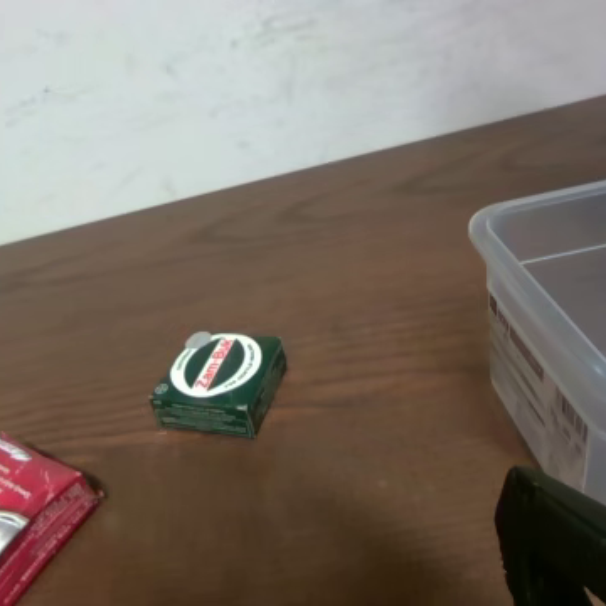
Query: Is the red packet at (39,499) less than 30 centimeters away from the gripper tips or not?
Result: Yes.
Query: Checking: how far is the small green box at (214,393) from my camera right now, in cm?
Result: 31.1 centimeters.
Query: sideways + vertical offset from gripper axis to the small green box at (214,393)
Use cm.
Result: Left: 0.5 centimeters and down: 11.0 centimeters.
